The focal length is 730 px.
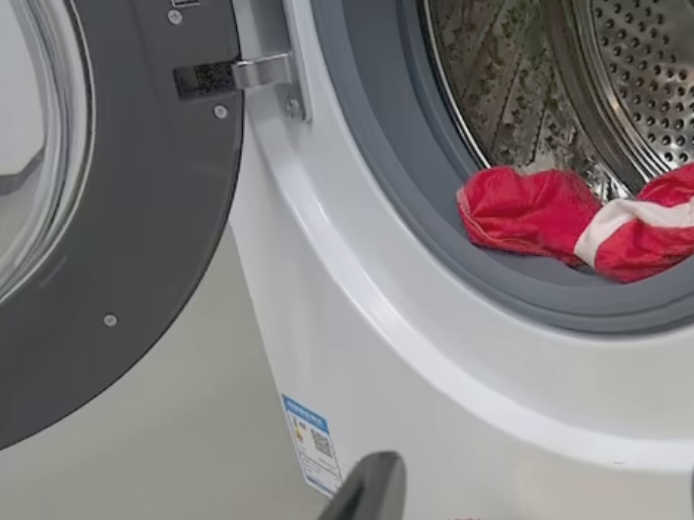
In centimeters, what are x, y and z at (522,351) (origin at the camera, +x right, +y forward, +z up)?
(10.9, 45.8, -5.6)

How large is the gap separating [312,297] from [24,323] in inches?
7.48

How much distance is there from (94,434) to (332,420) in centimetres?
43.3

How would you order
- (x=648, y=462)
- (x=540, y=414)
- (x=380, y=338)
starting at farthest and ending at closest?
(x=380, y=338)
(x=540, y=414)
(x=648, y=462)

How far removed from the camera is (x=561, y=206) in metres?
0.48

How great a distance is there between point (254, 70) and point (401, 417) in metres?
0.26

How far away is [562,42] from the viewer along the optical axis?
2.555 ft

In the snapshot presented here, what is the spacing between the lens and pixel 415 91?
1.737ft

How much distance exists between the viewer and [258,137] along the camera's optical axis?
56.8 cm

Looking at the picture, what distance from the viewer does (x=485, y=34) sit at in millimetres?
722

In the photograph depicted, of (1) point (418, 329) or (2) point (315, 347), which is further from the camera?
(2) point (315, 347)

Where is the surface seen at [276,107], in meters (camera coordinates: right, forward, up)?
(-0.045, 0.558, 0.102)

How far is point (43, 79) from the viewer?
46.8cm

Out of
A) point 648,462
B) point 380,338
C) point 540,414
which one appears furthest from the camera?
point 380,338

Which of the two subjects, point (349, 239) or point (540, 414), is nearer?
point (540, 414)

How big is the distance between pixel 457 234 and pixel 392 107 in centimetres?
9.6

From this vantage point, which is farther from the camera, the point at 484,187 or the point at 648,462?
the point at 484,187

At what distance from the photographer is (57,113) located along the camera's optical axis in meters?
0.48

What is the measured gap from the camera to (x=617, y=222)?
43.3 centimetres

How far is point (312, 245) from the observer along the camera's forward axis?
565 mm

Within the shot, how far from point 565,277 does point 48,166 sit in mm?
308

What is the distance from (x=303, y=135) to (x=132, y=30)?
122 millimetres

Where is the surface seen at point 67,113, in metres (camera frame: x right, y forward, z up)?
(-0.152, 0.478, 0.078)
